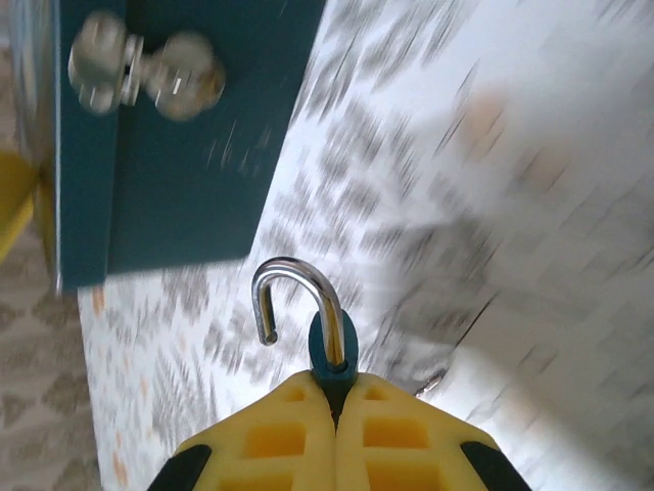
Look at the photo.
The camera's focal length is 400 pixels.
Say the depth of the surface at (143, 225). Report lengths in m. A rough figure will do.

around 0.14 m

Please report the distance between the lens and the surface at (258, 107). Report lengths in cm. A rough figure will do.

around 14 cm

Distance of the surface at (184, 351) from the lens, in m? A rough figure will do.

around 0.26 m

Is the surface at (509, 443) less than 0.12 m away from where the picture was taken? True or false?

true

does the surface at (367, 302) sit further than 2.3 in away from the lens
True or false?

true

